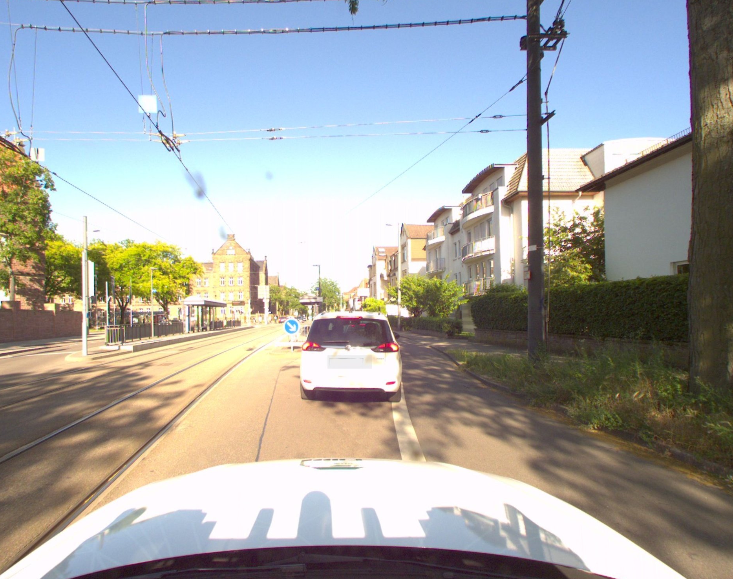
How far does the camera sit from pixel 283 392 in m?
6.69

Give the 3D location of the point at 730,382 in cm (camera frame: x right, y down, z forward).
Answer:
(421, 110, 489)

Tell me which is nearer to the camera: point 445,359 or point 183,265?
point 445,359

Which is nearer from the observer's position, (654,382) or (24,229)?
(654,382)

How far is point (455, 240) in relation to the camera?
116ft

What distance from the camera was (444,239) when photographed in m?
36.6

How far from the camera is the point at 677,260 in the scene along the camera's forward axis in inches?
591

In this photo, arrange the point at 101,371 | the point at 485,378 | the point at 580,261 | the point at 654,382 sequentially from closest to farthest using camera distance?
the point at 654,382 < the point at 485,378 < the point at 101,371 < the point at 580,261

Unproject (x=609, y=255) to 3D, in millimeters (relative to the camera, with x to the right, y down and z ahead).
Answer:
(10524, -1393, 18189)

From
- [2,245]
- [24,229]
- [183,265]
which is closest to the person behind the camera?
[2,245]

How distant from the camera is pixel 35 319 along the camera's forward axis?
24.9m

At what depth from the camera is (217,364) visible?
11.9 m

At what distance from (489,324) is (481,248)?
1068 centimetres

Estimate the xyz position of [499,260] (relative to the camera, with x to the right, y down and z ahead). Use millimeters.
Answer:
(8532, -1812, 26216)

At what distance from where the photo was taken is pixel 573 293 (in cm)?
1255

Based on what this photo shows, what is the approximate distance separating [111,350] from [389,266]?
170 feet

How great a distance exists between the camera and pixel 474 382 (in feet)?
30.1

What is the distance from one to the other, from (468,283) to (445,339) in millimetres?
7514

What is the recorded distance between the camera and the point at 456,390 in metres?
8.05

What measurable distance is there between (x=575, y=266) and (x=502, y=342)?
5.99m

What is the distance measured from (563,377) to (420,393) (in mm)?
2501

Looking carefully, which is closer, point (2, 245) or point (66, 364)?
point (66, 364)

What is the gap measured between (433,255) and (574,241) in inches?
797
